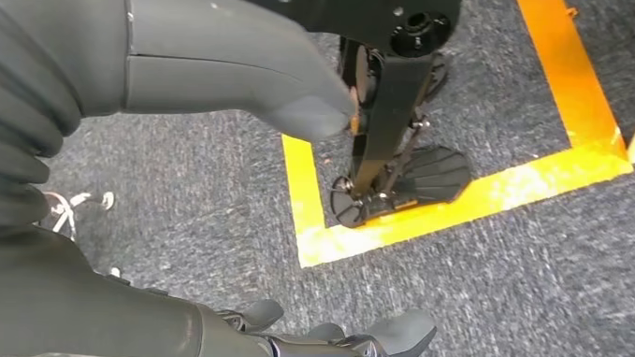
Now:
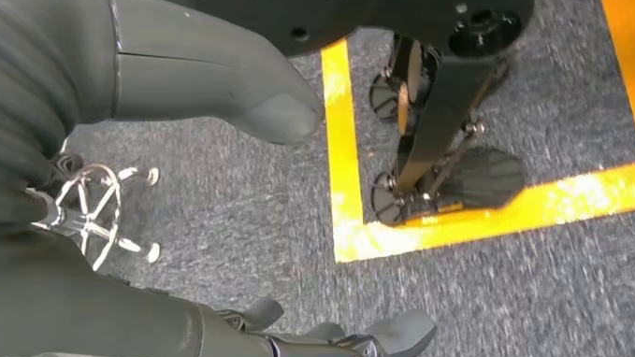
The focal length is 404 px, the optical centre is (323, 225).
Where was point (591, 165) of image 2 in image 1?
[527, 155]
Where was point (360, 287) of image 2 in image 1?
[327, 289]
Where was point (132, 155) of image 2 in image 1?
[83, 181]
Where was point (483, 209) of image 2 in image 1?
[436, 203]
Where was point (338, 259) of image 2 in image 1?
[303, 264]
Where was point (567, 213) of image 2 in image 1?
[511, 200]
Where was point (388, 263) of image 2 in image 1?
[352, 262]
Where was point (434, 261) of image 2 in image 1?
[395, 256]
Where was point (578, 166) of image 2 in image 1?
[516, 157]
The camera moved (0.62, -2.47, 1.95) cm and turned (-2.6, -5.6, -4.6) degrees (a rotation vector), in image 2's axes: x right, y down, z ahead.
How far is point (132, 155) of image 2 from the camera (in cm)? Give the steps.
Match in image 1: (83, 181)
Lens distortion: small
With the camera's turn undone = (83, 181) rotated by (2.6, 5.6, 4.6) degrees = (137, 148)
Parallax in y = 148 − 155 = -7 px, too small to triangulate
Depth ≈ 123.7 cm
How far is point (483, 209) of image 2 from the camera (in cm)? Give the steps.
Match in image 1: (436, 203)
Lens distortion: small
With the camera's turn undone = (436, 203) rotated by (2.6, 5.6, 4.6) degrees = (483, 195)
Parallax in y = 195 − 209 = -14 px
Pixels from centre = 195 − 225 = -30 px
Depth = (focal length × move down − pixels from centre × move ahead) ÷ parallax = (404 × (-2.47) − (-30) × 1.95) ÷ (-14) = (-997.88 − (-58.5)) ÷ (-14) = -939.38 ÷ (-14) = 67.1 cm
